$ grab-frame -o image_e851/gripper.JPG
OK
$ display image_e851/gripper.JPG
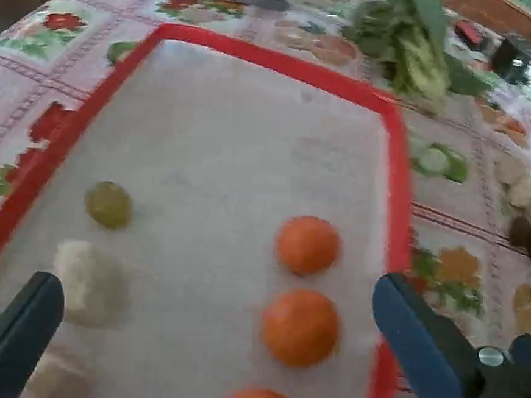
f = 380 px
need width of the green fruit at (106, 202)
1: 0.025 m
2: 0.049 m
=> 1
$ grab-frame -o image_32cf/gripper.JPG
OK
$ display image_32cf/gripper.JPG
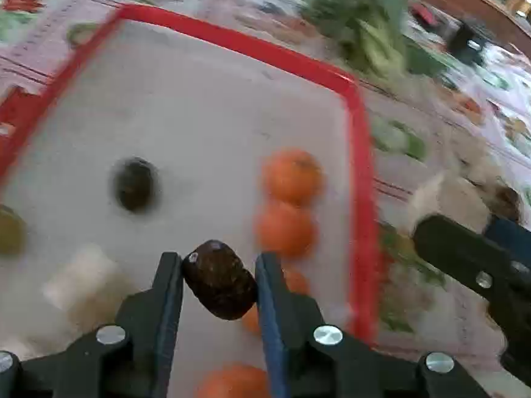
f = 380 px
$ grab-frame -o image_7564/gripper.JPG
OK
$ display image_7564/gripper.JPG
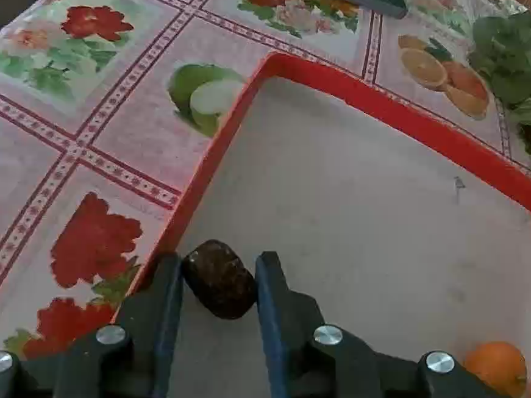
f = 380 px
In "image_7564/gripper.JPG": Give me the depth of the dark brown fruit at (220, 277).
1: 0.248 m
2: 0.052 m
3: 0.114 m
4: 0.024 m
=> 3
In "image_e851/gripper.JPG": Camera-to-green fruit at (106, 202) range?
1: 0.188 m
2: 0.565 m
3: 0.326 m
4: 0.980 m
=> 1
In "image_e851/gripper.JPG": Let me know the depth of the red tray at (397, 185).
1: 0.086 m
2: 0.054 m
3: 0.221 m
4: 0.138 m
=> 3
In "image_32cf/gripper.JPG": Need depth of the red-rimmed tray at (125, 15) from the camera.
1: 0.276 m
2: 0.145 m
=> 1
